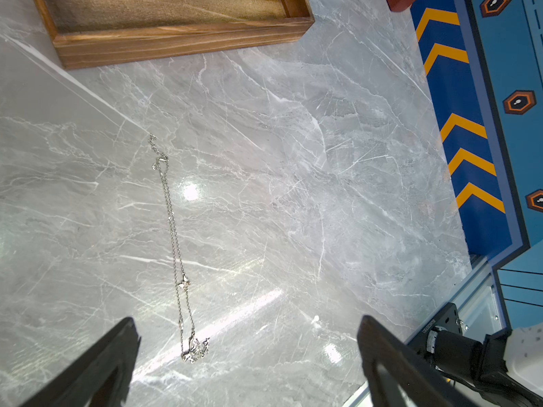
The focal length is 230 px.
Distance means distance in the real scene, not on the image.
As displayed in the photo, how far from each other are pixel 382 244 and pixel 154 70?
1.347 feet

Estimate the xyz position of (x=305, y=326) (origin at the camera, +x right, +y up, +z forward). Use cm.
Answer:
(4.3, -15.0, 30.6)

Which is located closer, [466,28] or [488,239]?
[466,28]

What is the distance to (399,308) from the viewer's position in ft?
1.368

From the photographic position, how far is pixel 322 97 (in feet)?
1.194

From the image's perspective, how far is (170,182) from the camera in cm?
22.8

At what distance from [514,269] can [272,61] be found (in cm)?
70.0

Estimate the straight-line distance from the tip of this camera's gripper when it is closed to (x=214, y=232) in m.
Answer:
0.164

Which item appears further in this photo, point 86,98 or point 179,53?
point 179,53

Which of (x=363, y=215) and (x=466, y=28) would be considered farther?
(x=466, y=28)

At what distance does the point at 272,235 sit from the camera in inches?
11.41

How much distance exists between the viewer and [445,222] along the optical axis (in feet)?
1.738

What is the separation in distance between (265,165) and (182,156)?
0.105m

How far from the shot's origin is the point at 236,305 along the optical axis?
0.841 ft

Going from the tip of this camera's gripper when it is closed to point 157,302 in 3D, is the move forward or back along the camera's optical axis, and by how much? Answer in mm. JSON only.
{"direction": "forward", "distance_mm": 117}

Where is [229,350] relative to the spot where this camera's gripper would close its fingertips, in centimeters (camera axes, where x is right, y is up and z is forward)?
(-3.8, -10.1, 15.2)

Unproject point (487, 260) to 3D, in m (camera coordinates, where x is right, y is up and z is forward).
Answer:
(0.528, -0.131, 0.621)

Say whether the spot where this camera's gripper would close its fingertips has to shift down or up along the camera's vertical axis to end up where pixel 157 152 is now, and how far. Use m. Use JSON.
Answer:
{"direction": "up", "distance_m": 0.099}

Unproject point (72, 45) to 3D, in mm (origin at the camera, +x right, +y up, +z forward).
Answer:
(-160, 119, 166)

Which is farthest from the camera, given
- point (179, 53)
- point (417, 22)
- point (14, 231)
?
point (417, 22)

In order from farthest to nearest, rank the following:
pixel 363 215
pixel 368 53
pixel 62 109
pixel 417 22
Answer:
pixel 417 22
pixel 368 53
pixel 363 215
pixel 62 109

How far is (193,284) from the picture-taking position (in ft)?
0.761

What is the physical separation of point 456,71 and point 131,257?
755mm

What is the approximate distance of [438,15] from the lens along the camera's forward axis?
1.889 ft

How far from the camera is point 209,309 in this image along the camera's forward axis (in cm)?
23.9

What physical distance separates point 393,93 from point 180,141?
1.419ft

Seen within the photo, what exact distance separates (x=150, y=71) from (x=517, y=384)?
575 millimetres
